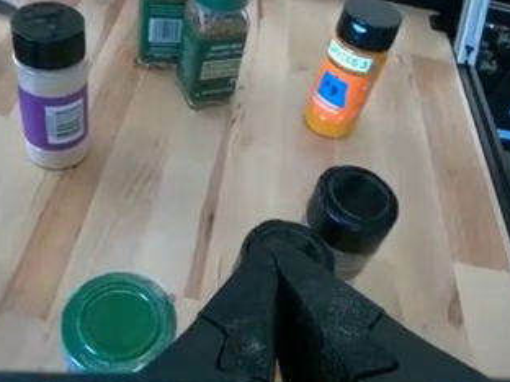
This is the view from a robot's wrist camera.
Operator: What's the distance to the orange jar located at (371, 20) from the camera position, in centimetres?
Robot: 39.1
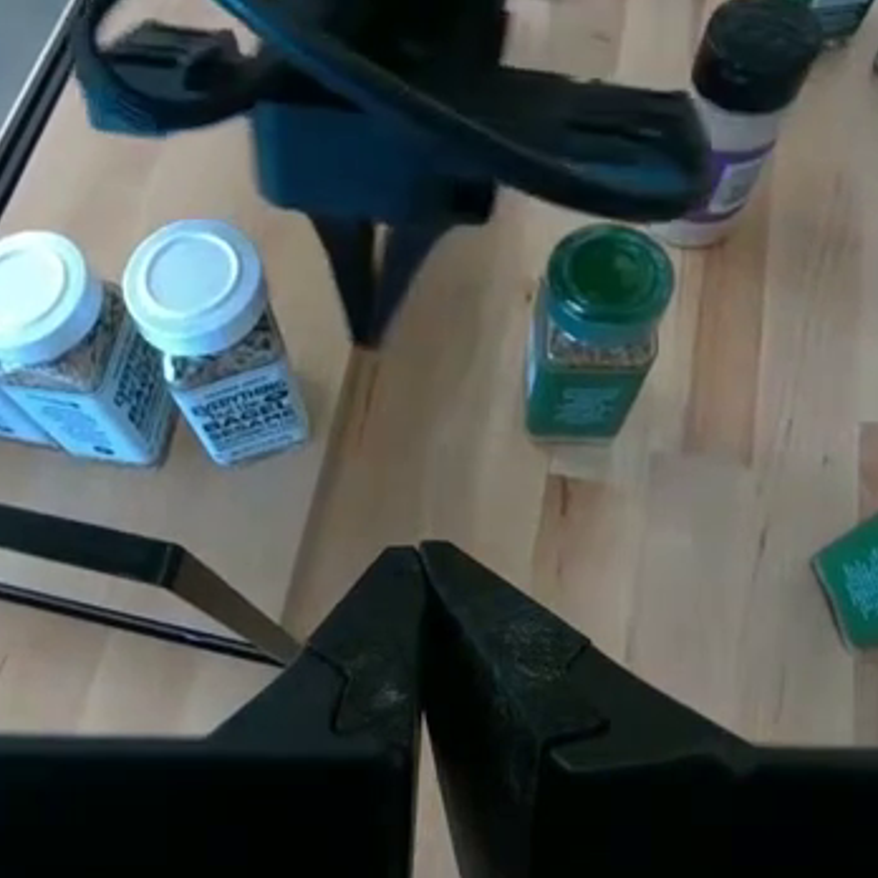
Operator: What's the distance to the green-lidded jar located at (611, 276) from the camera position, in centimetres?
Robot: 28.8
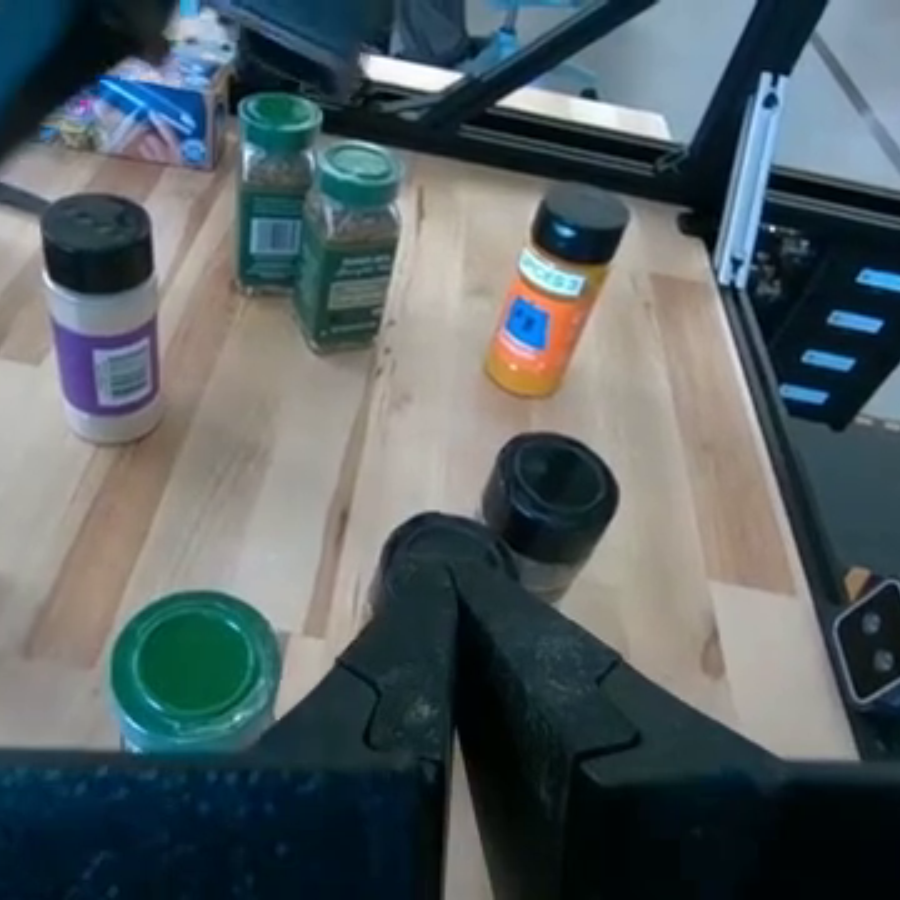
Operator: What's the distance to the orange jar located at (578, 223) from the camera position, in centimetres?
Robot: 39.6
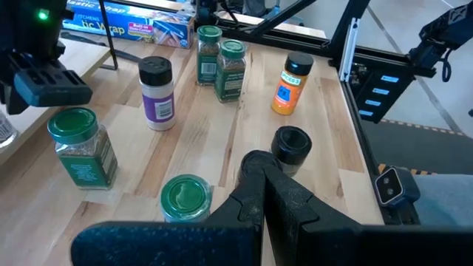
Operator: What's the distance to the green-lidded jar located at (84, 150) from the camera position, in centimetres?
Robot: 25.1
